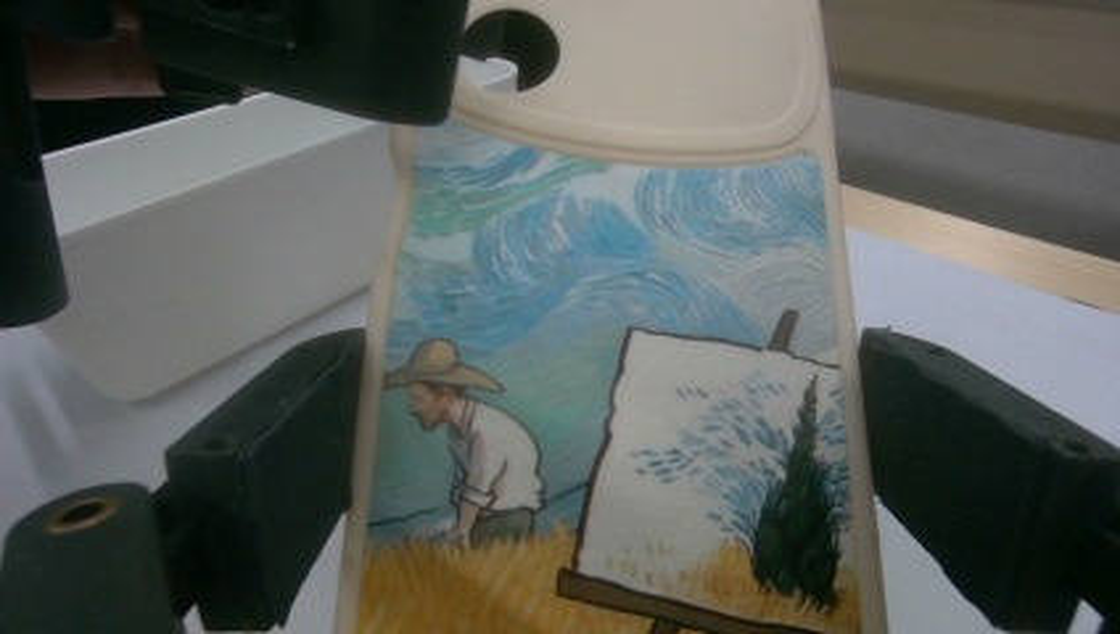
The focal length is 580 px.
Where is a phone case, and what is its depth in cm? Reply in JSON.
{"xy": [611, 476], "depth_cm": 7.2}
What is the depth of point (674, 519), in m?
0.07
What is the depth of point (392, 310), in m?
0.08
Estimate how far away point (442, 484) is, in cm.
7.3
